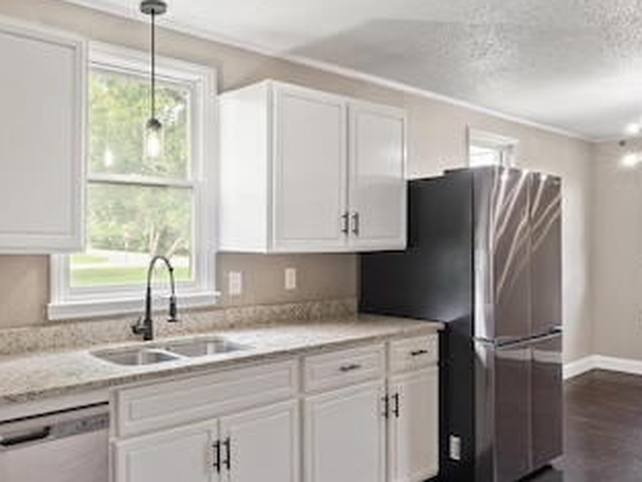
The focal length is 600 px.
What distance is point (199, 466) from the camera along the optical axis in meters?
2.27

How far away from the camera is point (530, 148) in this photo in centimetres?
608

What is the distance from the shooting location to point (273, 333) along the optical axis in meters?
3.11

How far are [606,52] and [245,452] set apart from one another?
3.16 meters

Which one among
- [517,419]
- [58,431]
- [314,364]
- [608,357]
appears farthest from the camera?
[608,357]

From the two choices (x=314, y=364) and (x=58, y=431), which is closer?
(x=58, y=431)

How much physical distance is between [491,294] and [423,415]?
0.76m

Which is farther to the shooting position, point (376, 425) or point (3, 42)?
point (376, 425)

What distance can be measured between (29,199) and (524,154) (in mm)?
4884

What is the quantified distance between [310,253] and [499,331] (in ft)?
3.58

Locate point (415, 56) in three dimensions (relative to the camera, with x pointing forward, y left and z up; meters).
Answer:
(3.84, -0.53, 1.11)

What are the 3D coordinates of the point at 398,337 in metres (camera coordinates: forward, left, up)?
(3.31, -0.38, -0.51)

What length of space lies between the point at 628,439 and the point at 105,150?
4.08 metres

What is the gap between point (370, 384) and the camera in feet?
10.2

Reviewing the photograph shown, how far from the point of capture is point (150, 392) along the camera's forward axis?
6.88 ft

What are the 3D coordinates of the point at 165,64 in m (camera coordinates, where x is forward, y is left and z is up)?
(2.96, 0.80, 0.90)

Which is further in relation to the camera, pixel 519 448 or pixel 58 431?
pixel 519 448

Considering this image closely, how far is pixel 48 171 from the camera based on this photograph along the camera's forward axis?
6.92 feet

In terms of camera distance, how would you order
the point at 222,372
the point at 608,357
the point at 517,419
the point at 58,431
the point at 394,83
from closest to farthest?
1. the point at 58,431
2. the point at 222,372
3. the point at 517,419
4. the point at 394,83
5. the point at 608,357

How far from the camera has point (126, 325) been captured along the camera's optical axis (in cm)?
273

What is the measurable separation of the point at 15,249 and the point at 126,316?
82 cm

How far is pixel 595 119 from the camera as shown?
6.06 m

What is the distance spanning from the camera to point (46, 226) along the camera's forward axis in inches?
82.9
